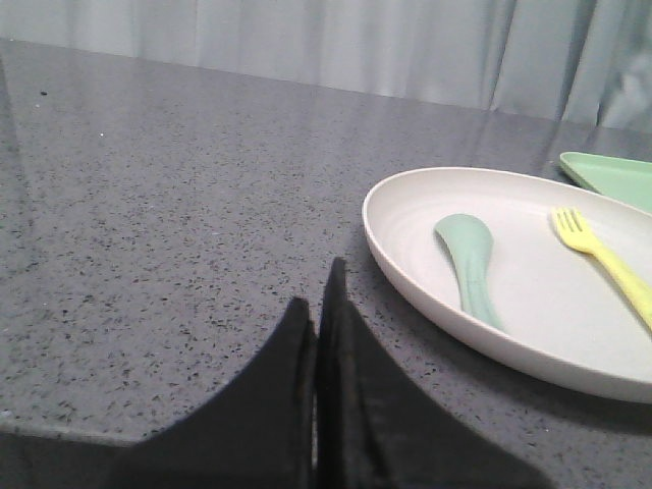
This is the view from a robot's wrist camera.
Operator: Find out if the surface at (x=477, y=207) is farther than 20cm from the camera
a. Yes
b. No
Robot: a
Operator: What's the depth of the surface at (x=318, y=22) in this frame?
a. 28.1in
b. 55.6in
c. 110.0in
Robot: a
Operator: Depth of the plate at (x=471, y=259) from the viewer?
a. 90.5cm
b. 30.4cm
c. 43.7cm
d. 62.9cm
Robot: b
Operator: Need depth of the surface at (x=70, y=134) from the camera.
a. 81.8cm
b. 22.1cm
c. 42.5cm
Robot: c
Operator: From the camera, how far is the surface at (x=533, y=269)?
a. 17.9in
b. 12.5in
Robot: b
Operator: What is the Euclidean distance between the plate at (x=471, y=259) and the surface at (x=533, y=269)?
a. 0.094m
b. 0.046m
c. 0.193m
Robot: b
